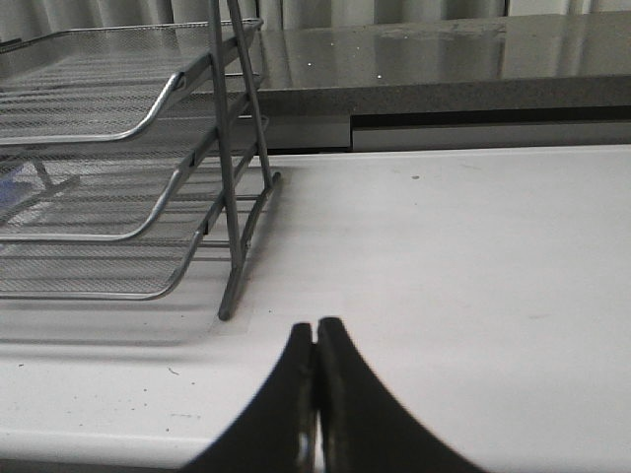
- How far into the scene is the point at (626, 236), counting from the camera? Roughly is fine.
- 0.47 metres.
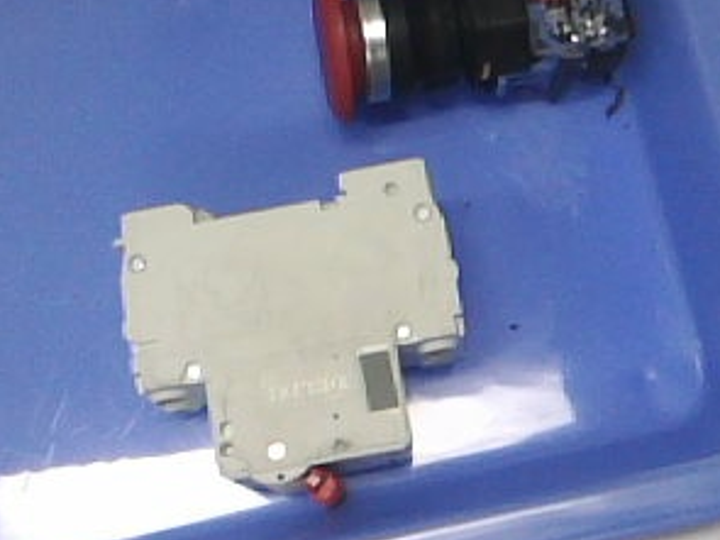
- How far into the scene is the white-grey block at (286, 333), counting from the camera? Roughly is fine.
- 0.27 metres.
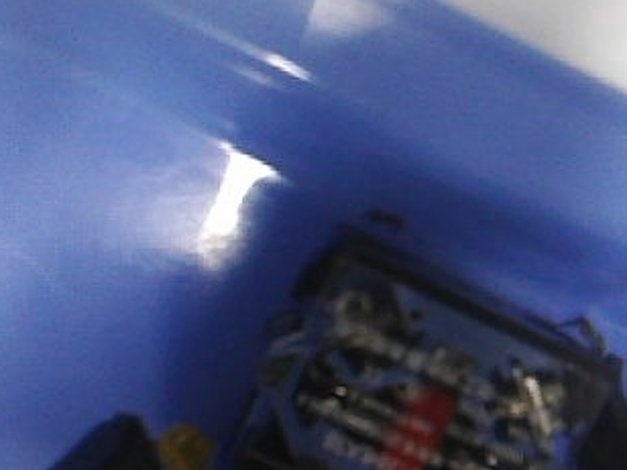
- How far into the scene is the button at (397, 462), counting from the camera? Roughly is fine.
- 0.11 metres.
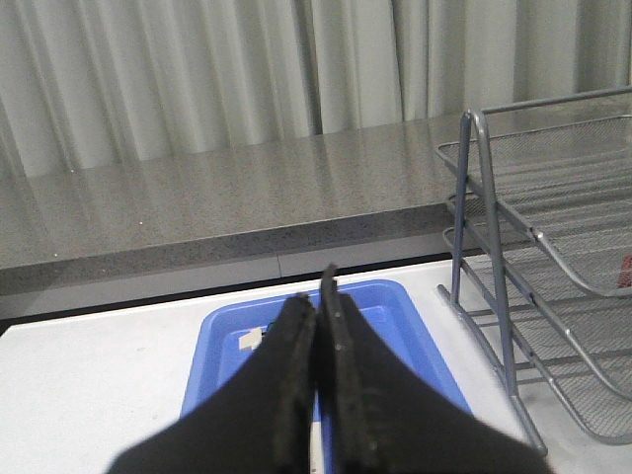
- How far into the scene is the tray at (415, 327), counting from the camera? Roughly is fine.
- 0.54 metres.
